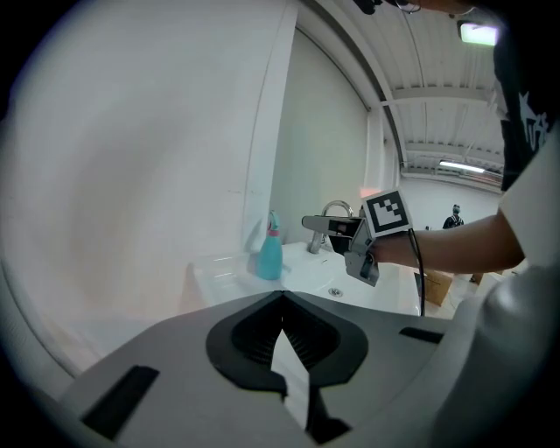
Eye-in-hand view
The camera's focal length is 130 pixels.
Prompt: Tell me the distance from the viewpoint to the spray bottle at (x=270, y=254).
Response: 38.5 centimetres.

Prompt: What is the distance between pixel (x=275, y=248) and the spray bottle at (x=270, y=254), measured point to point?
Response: 2.2 centimetres.

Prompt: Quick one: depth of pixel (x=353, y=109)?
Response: 109.6 centimetres.

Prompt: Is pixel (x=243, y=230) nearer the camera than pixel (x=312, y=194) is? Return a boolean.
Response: True

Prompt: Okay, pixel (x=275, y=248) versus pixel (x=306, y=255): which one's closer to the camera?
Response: Pixel (x=275, y=248).

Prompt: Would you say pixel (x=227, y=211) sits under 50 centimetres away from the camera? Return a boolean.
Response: True

